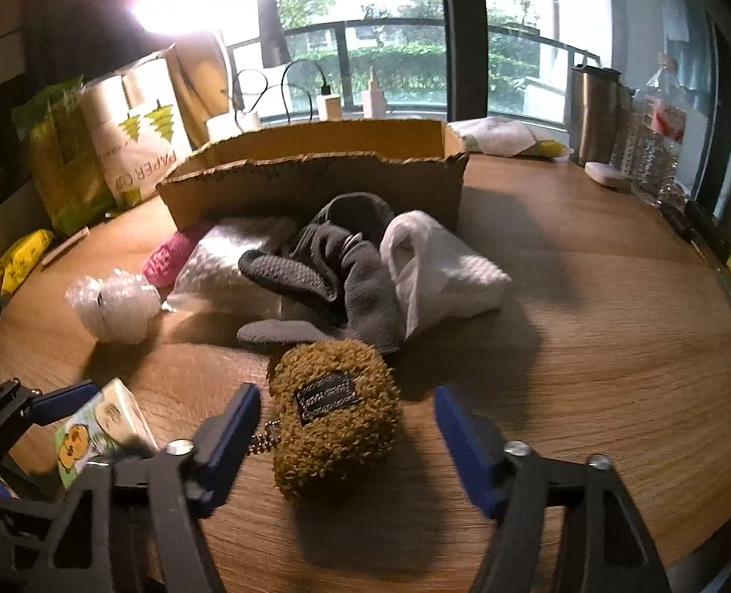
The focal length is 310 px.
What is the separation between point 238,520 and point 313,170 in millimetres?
209

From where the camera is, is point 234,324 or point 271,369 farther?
point 234,324

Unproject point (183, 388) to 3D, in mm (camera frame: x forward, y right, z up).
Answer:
(149, -104, -53)

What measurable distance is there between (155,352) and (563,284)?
0.937 feet

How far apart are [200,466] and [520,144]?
0.474 metres

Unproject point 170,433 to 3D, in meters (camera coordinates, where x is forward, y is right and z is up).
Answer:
(0.128, -0.103, -0.073)

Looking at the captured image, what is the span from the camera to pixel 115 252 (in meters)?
0.268

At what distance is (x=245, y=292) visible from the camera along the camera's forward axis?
17.0 cm

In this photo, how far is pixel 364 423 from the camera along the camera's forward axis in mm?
101

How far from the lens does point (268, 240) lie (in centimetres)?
19.5

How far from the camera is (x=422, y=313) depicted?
0.484 feet

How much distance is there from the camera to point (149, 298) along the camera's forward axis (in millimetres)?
173

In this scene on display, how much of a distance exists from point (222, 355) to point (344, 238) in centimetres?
9.9

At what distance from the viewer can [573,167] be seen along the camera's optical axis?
0.354 metres

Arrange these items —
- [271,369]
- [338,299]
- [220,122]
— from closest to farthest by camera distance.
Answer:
1. [271,369]
2. [338,299]
3. [220,122]

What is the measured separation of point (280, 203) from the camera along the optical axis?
22.0 centimetres

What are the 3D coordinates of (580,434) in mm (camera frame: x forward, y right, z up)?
(115, 109, -68)

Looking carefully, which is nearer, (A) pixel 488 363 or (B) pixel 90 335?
(A) pixel 488 363

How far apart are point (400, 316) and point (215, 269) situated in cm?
11.5

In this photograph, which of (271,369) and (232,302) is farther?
(232,302)

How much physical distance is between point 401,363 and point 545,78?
236.9 cm

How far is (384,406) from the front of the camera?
0.107 m

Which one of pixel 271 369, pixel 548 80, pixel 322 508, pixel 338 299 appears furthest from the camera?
pixel 548 80
